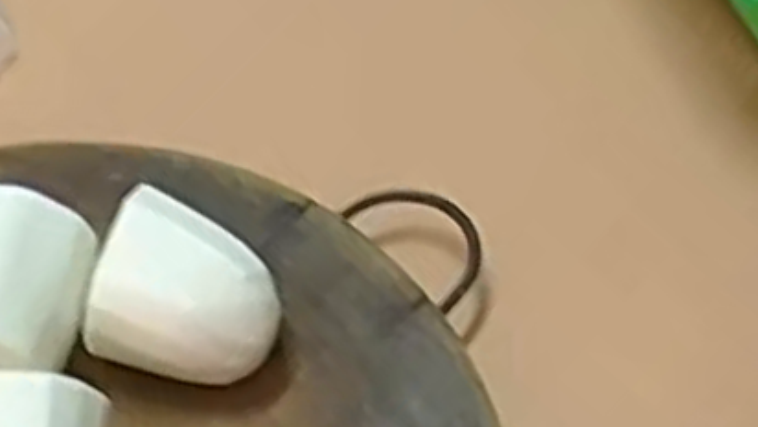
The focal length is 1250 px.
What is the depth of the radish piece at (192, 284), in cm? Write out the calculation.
Endpoints: (93, 267), (279, 330)
Physical size ~ 6.4 cm
Size in pixels = sqrt((279 - 93)**2 + (330 - 267)**2) = 196 px
Depth = focal length * physical size / size in pixels = 1250 * 6.4 / 196 = 40.8 cm
